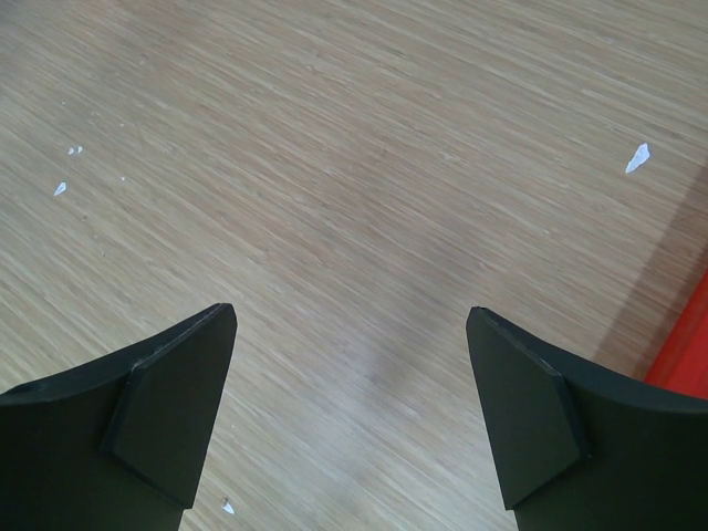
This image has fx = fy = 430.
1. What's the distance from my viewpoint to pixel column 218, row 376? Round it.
14 cm
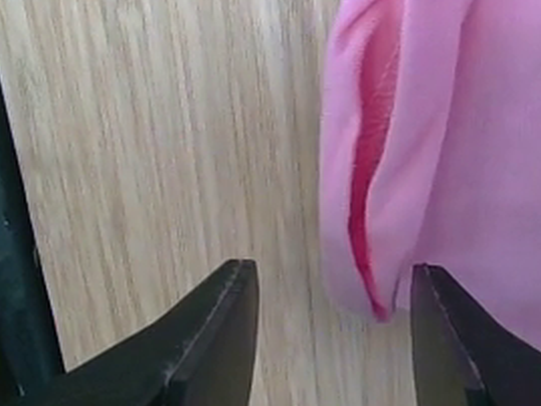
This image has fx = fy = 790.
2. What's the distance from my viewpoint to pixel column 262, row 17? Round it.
15 cm
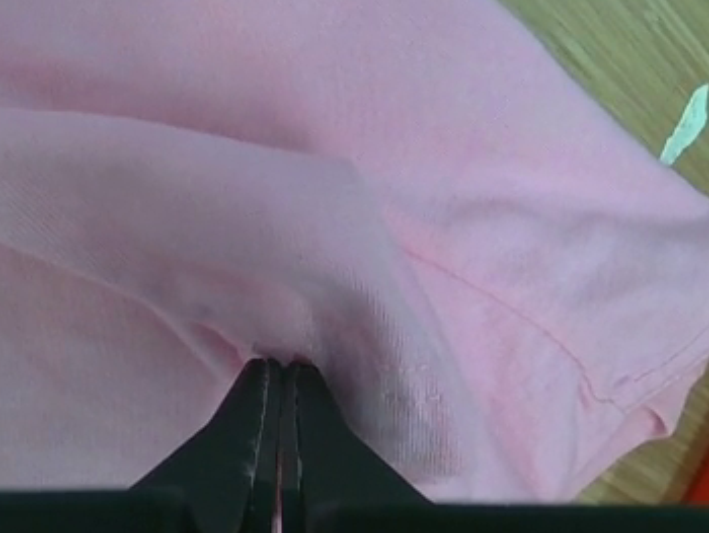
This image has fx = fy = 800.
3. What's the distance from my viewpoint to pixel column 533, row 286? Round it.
19 cm
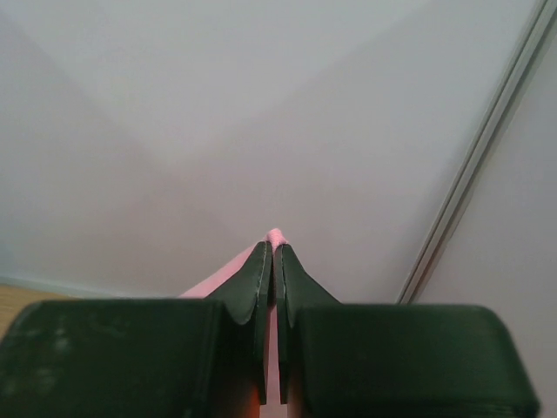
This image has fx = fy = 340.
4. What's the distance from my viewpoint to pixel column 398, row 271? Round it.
77 cm
